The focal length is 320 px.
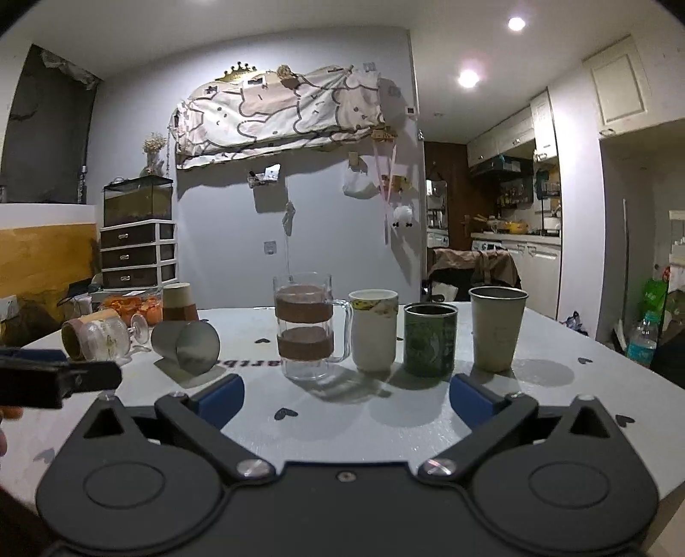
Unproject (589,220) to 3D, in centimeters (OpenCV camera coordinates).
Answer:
(134.4, -42.9, 137.3)

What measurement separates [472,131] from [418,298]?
7.614 ft

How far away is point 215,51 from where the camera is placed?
1.133 metres

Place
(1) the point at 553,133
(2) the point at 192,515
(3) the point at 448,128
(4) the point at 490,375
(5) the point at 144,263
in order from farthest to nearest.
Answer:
(3) the point at 448,128 > (1) the point at 553,133 > (5) the point at 144,263 > (4) the point at 490,375 > (2) the point at 192,515

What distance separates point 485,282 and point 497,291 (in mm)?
1005

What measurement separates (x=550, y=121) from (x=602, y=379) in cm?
204.6

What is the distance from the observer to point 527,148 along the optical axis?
216.3 centimetres

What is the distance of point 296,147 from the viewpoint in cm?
121.6

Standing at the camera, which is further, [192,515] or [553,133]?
[553,133]

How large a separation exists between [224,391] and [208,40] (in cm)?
176.9

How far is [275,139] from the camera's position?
3.949ft

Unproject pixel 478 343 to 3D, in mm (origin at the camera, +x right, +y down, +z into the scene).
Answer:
(171, 61, 394)

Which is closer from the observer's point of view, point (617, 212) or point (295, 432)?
point (295, 432)

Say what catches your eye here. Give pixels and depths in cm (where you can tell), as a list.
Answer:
- green cup (430, 339): 37.9 cm
- steel tumbler (497, 328): 36.7 cm
- white mug (373, 330): 38.9 cm
- banded glass mug (306, 328)

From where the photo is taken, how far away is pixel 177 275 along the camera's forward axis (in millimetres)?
1333

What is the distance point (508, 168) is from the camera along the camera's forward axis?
8.375 ft

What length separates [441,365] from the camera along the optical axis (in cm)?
38.5

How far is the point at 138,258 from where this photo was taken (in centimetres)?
111.3
